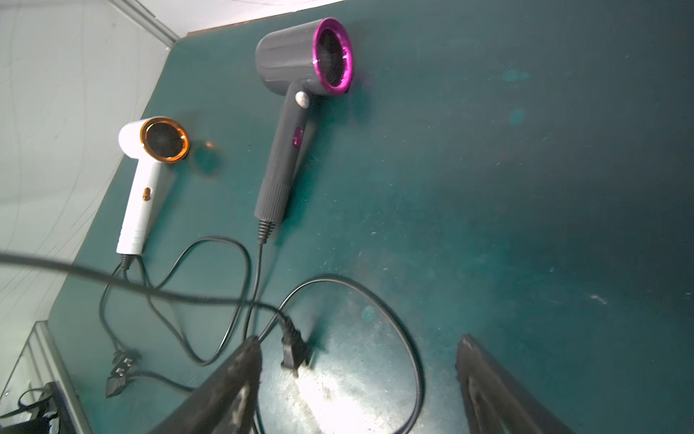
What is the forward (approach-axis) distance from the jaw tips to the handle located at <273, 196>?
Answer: approximately 21.3 centimeters
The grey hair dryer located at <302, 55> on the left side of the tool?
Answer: yes
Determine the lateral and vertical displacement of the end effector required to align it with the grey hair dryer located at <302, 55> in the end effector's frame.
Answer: left 6.8 centimeters, up 11.4 centimeters
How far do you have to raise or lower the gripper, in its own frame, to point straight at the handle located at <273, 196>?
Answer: down 3.1 centimeters
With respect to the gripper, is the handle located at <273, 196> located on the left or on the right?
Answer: left
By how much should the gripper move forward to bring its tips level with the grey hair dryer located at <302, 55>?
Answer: approximately 28.0 centimeters
